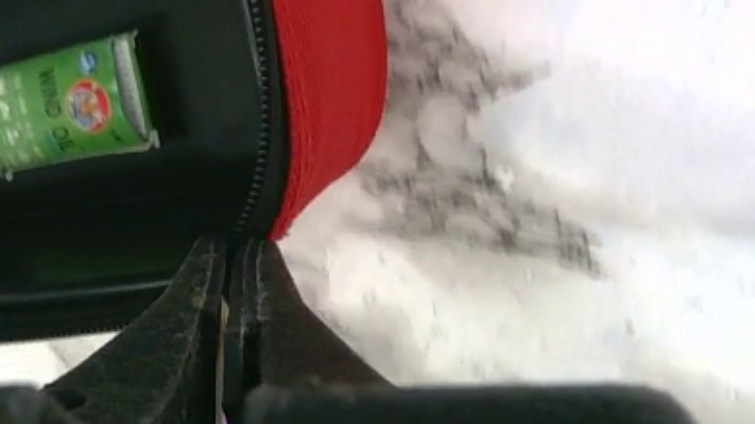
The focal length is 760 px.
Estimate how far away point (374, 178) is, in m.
0.22
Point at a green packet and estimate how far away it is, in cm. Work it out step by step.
Location: (64, 106)
Edges: (48, 54), (72, 161)
Span in pixels = √((72 - 48)² + (161 - 54)²) = 110 px
Real span ≈ 3.2 cm
Distance = focal length × real span / span in pixels = 760 × 3.2 / 110 = 22.1 cm
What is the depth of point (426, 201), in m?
0.22
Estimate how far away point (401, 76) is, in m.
0.21
